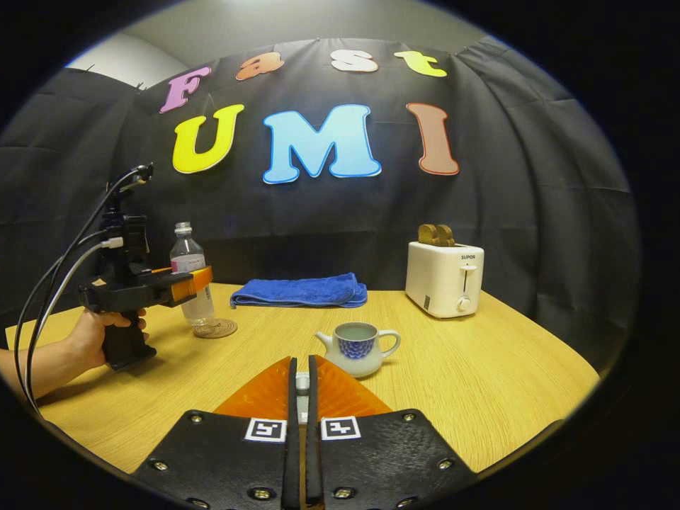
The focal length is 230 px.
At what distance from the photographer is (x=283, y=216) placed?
2.077 ft

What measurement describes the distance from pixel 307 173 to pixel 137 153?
0.76 meters

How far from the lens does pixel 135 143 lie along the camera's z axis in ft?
1.77

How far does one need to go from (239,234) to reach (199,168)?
0.30 meters

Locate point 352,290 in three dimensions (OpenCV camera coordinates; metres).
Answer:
(0.032, 0.096, 0.545)

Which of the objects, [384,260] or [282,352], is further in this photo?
[384,260]

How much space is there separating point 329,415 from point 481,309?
1.762 feet

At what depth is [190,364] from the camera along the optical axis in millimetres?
237

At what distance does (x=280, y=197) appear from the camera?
24.56 inches

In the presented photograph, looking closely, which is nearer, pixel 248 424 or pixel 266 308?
pixel 248 424

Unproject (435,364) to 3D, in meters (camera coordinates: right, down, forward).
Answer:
(0.146, 0.174, 0.271)

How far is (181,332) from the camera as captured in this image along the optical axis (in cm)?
32.8

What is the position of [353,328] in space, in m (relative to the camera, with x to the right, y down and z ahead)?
(0.021, 0.112, 0.291)

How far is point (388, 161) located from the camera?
60.8 cm

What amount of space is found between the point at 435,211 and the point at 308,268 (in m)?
0.43

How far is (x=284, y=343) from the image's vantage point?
33.9 centimetres

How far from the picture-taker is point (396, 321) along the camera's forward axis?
44.1 cm

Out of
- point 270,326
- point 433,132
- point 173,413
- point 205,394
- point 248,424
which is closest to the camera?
point 248,424

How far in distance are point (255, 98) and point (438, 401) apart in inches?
39.44

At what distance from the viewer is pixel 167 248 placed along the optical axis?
0.64 m

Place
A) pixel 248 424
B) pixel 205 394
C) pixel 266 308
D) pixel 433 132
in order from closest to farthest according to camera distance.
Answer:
pixel 248 424, pixel 205 394, pixel 266 308, pixel 433 132

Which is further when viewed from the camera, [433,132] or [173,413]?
[433,132]

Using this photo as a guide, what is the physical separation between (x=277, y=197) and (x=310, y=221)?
0.418 feet
